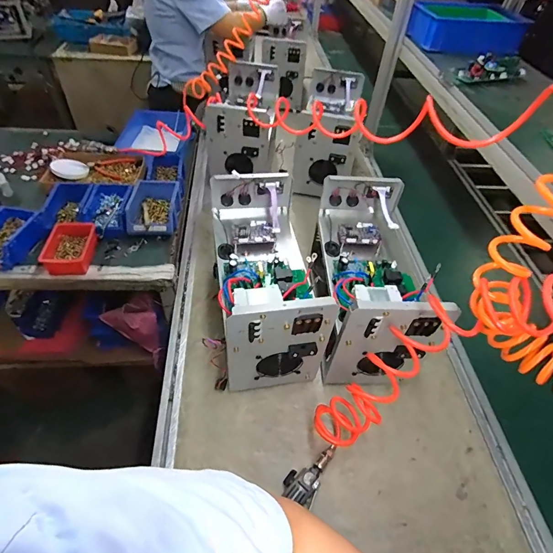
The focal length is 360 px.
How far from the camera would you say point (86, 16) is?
198.2 cm

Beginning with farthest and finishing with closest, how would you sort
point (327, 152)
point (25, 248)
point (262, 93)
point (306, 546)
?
point (262, 93)
point (327, 152)
point (25, 248)
point (306, 546)

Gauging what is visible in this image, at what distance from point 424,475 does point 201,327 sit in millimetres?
544

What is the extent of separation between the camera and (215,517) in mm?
245

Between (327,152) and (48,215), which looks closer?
(48,215)

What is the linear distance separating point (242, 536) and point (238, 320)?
0.32 m

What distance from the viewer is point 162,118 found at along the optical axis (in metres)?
1.36

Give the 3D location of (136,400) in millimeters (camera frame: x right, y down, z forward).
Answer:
(-660, 583, 1687)

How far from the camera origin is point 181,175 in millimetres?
1095

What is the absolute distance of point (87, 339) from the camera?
1178mm

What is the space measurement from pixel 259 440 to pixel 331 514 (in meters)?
0.17

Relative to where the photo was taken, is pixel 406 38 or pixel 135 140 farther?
pixel 135 140

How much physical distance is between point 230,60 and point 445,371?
118.4 centimetres

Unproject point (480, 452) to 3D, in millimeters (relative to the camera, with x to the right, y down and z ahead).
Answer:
(393, 339, 690)

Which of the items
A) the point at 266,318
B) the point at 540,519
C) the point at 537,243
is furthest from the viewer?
the point at 540,519

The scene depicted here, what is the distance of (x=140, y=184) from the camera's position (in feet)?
3.37

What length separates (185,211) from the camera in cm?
111.1

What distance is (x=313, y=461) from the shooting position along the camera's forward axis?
0.66 metres

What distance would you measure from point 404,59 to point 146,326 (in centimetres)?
115.9

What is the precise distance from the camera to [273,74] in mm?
1242

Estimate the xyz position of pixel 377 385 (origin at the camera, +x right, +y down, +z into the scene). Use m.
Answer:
(0.212, 0.231, 0.755)

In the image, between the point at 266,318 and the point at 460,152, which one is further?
the point at 460,152

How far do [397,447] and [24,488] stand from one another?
26.93 inches
